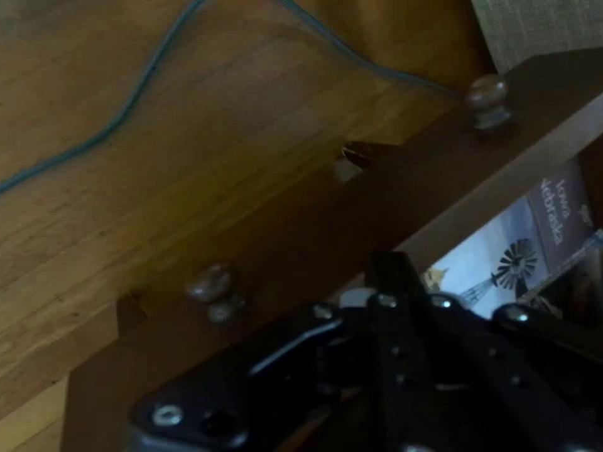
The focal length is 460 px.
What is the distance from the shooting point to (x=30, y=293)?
2.080ft

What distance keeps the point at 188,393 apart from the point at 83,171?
61.1cm

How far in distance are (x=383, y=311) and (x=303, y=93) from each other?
2.107ft

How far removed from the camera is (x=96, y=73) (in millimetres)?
606

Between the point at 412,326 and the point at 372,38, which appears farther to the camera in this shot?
the point at 372,38

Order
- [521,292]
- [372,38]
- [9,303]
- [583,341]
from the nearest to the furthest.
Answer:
[583,341], [521,292], [9,303], [372,38]

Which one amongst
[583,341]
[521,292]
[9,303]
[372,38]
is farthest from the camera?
[372,38]

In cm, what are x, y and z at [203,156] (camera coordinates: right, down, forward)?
(-14.5, -10.3, 68.3)

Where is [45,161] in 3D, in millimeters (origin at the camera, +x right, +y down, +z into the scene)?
(-336, -85, 606)

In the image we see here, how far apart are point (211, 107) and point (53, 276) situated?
326 millimetres

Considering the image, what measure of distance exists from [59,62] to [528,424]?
2.173 feet

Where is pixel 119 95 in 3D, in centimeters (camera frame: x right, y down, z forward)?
(-24.5, -17.6, 62.3)

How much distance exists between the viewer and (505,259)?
1.022 feet

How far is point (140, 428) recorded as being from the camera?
0.262 ft

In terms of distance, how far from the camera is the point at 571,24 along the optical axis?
0.633m

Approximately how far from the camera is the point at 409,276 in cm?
14.6

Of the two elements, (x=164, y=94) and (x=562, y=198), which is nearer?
(x=562, y=198)

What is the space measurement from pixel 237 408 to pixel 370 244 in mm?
127

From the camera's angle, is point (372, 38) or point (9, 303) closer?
point (9, 303)

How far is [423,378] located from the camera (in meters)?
0.089

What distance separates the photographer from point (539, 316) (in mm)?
120

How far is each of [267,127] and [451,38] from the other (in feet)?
1.220

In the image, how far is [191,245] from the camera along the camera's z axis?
70.5cm
